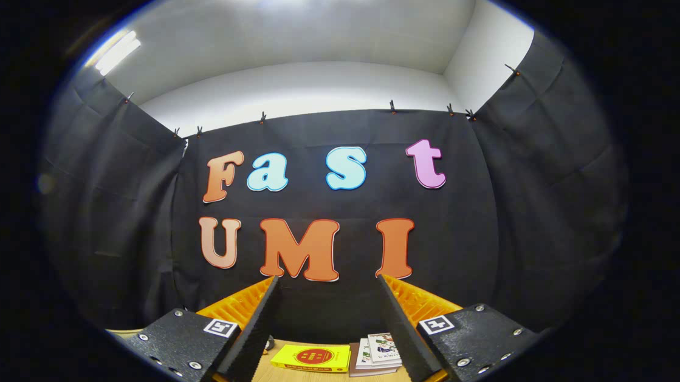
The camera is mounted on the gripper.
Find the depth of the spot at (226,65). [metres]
1.617 m
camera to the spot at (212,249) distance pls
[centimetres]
89.5 cm
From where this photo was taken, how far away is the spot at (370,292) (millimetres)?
737 mm
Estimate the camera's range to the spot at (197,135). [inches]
49.0 in
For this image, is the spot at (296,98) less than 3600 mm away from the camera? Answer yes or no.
yes
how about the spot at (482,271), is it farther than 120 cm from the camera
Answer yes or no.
no
